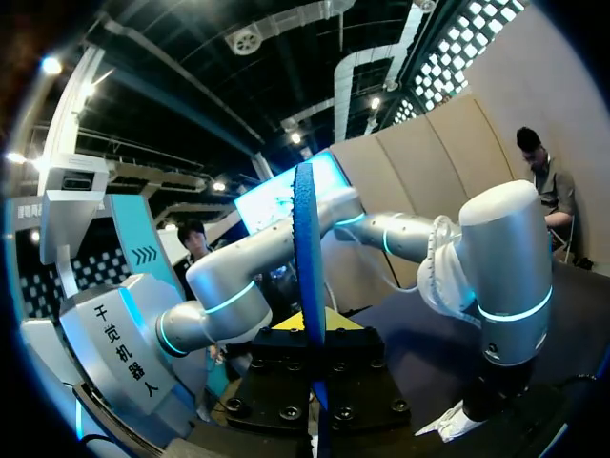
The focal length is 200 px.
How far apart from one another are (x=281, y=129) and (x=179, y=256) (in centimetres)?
480.9

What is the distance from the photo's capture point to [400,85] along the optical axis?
4.596 meters

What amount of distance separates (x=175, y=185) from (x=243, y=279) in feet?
21.392

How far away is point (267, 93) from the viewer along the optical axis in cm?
384.5

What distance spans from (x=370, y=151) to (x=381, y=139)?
25.4cm

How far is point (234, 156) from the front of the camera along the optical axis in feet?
18.499

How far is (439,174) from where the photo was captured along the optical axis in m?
2.057

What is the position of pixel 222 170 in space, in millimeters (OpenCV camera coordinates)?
(-3236, -2167, 5970)

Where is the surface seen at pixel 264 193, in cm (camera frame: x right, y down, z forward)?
(-51.5, -39.4, 183.5)

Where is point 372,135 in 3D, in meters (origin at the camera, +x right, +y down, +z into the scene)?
(0.618, -1.152, 2.063)

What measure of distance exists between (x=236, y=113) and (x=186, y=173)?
98.04 inches

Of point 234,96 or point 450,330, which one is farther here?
point 234,96

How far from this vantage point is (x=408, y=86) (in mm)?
4395

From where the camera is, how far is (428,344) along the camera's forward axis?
20.02 inches

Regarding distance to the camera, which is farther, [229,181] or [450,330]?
[229,181]

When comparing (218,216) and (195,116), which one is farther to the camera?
(218,216)

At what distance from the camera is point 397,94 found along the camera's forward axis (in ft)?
15.810

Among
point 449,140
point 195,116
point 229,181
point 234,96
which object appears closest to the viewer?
point 449,140

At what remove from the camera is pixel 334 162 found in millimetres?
1860

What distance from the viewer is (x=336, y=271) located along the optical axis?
206.6cm

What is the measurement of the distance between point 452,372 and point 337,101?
5851 millimetres

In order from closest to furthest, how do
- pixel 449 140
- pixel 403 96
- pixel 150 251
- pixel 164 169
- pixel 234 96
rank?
1. pixel 150 251
2. pixel 449 140
3. pixel 234 96
4. pixel 164 169
5. pixel 403 96

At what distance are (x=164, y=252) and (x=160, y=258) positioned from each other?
4.81 inches
